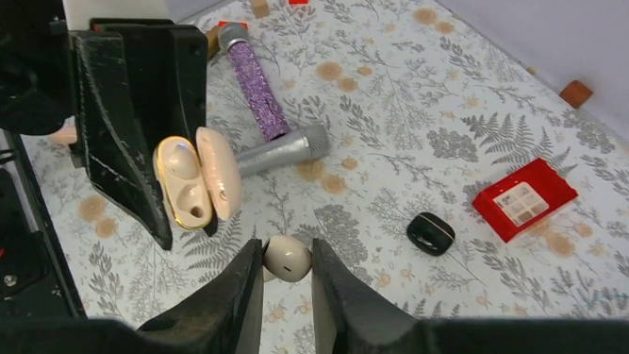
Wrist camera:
From the image, the width of the lid at (220, 166) is estimated at 19 millimeters.
The true length of the lid at (220, 166), not its pixel size, is 48 millimeters.
The depth of the lid at (220, 166) is 219 millimeters.
